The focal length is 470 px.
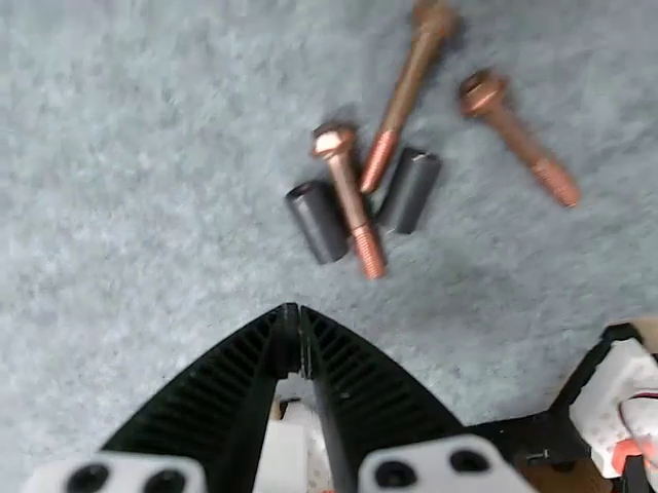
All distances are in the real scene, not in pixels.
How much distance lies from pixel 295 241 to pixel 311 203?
1.20 inches

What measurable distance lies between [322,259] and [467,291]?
0.257 feet

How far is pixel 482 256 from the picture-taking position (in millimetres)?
226

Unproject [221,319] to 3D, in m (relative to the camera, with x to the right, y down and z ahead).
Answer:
(-0.049, 0.041, 0.238)

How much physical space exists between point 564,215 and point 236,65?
0.530 ft

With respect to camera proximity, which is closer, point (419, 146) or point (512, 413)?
point (419, 146)

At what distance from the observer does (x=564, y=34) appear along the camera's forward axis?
18.6 centimetres

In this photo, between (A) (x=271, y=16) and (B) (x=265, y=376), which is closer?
(B) (x=265, y=376)

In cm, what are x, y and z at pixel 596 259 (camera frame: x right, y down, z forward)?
(13.5, 1.0, 22.6)

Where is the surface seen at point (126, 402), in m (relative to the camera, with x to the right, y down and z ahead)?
(-0.105, 0.090, 0.258)

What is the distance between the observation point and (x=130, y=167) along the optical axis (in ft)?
0.668

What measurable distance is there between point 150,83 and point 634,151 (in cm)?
21.0

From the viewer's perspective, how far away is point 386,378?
94 millimetres

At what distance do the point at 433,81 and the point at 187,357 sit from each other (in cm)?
18.1

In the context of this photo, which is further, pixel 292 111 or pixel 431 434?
pixel 292 111

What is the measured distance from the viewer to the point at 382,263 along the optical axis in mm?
220

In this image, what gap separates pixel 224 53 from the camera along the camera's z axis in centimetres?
18.6

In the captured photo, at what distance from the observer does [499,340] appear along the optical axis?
9.63 inches

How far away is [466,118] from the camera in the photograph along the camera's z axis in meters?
0.198

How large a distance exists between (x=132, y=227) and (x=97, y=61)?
2.83 inches

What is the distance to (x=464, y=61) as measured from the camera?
0.621ft

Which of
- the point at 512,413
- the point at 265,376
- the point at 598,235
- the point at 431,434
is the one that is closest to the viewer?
the point at 431,434

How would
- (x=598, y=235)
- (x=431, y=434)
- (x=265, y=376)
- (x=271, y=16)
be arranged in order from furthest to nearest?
1. (x=598, y=235)
2. (x=271, y=16)
3. (x=265, y=376)
4. (x=431, y=434)
